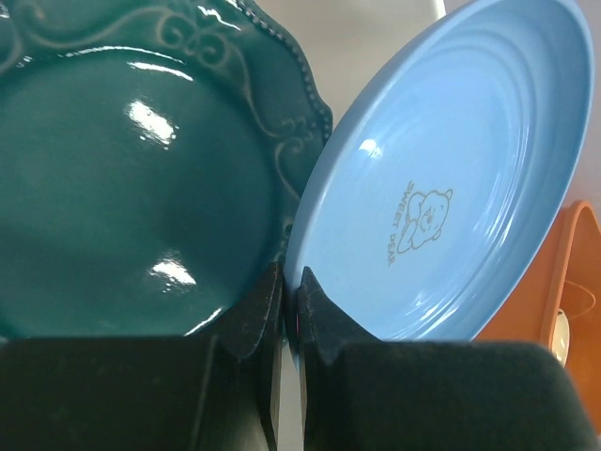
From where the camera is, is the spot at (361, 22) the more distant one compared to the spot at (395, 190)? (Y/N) Y.
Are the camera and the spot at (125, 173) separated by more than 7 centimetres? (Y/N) Y.
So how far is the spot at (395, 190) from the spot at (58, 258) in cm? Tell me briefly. The straight-line distance between the spot at (395, 190) and the spot at (58, 258) is 14.3 centimetres.
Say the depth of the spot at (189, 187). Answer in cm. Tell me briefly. The z-distance from the camera to the spot at (189, 187) is 16.8 centimetres.
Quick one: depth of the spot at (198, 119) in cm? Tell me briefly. The depth of the spot at (198, 119) is 16.2 centimetres.
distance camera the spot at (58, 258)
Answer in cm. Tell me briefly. From the lens, the spot at (58, 258) is about 14.5 centimetres away.
